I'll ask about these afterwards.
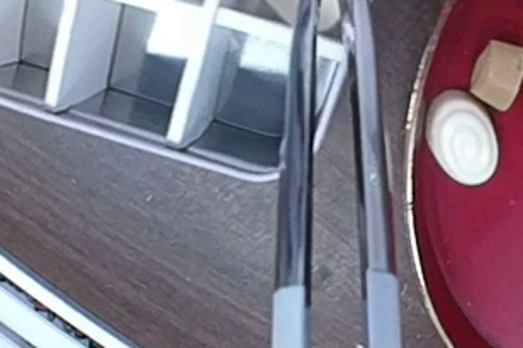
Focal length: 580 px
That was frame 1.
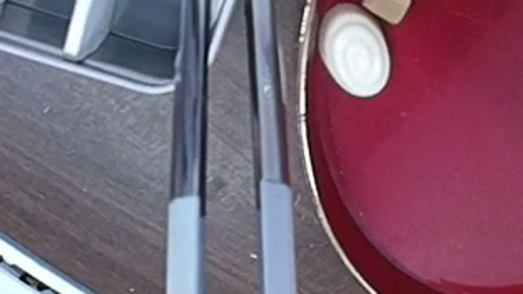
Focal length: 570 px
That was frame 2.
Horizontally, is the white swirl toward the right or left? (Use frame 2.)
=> right
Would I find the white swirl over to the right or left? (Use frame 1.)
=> right
